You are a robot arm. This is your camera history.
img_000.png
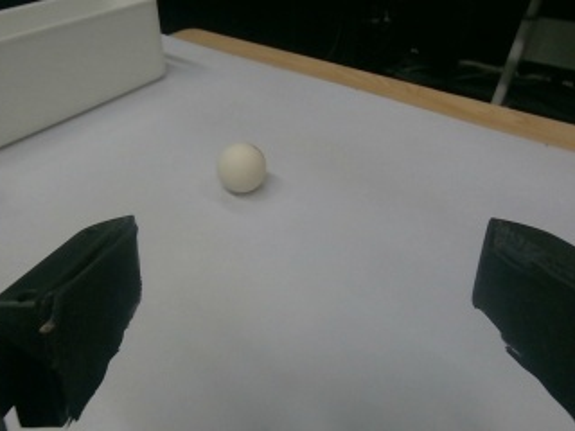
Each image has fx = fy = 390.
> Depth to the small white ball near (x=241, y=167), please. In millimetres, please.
The depth is 297 millimetres.
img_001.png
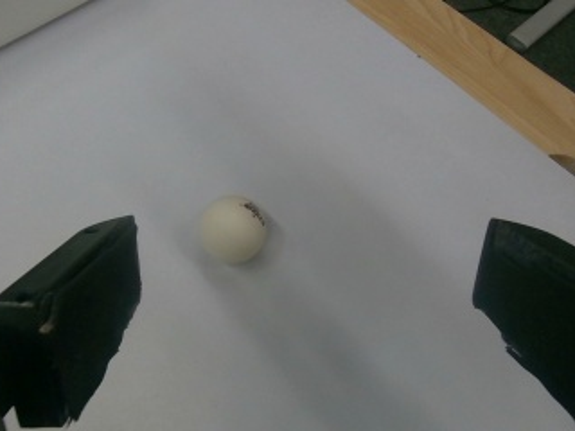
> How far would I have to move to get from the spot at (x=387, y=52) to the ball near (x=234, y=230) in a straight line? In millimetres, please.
It's about 216 millimetres.
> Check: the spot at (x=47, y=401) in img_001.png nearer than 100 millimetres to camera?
Yes
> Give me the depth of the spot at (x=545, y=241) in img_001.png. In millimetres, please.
It's roughly 77 millimetres from the lens.
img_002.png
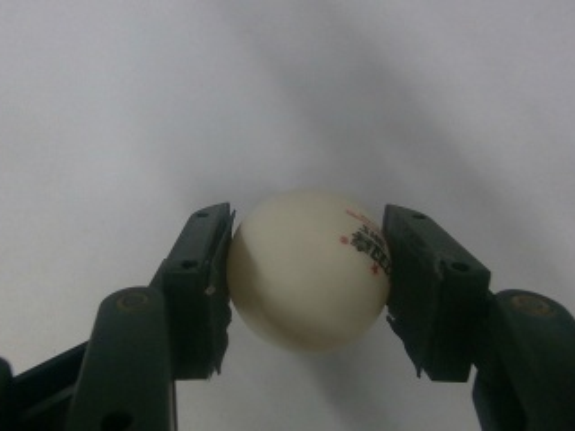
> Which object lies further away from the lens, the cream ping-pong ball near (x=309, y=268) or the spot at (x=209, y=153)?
The spot at (x=209, y=153), I'd say.
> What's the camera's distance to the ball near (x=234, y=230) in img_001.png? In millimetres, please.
That's 216 millimetres.
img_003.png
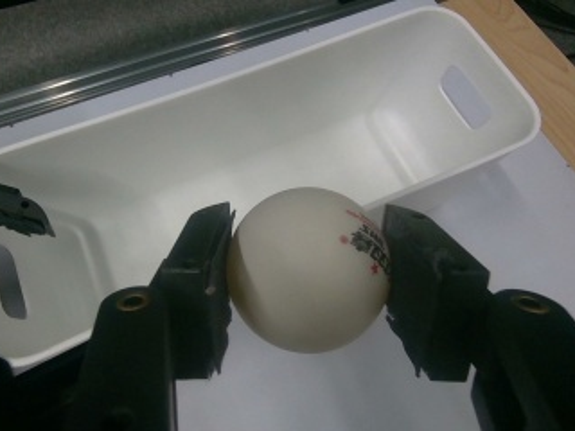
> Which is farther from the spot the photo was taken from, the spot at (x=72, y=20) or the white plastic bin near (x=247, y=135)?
The more distant is the spot at (x=72, y=20).
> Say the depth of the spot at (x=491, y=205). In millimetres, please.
It's about 289 millimetres away.
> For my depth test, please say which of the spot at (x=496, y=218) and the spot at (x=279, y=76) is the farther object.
It's the spot at (x=496, y=218).
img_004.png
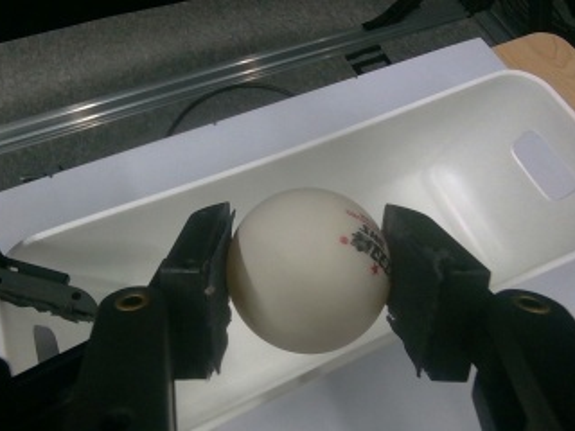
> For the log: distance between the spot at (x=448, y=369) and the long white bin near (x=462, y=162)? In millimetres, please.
It's about 224 millimetres.
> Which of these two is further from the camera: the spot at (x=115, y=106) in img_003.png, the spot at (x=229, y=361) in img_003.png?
The spot at (x=115, y=106) in img_003.png sits farther back.
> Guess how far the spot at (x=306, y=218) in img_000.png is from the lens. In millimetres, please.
Depth: 307 millimetres.
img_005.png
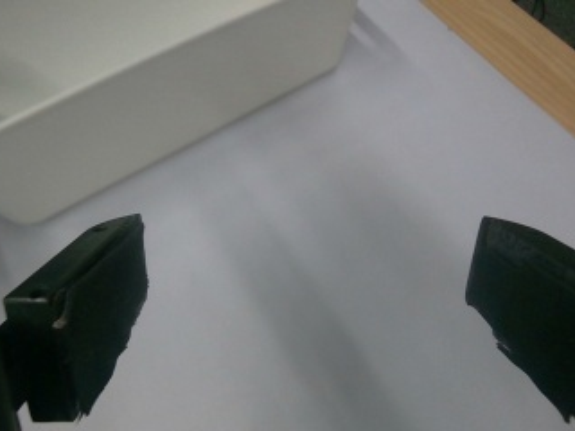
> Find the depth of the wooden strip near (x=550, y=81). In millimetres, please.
Approximately 339 millimetres.
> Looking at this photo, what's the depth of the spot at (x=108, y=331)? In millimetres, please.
Roughly 73 millimetres from the viewpoint.
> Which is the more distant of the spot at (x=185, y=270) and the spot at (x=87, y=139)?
I'd go with the spot at (x=185, y=270).
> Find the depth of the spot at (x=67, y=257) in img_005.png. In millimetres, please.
Close to 70 millimetres.
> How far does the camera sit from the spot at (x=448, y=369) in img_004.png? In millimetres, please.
I'd estimate 78 millimetres.
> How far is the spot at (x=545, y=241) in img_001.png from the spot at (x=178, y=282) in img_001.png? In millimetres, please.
I get 203 millimetres.
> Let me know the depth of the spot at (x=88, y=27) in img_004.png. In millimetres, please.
It's about 1239 millimetres away.
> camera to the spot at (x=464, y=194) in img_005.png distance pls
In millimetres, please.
Depth: 278 millimetres.
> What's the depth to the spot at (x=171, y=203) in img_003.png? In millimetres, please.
About 267 millimetres.
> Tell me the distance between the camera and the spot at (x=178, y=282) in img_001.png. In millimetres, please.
Around 239 millimetres.
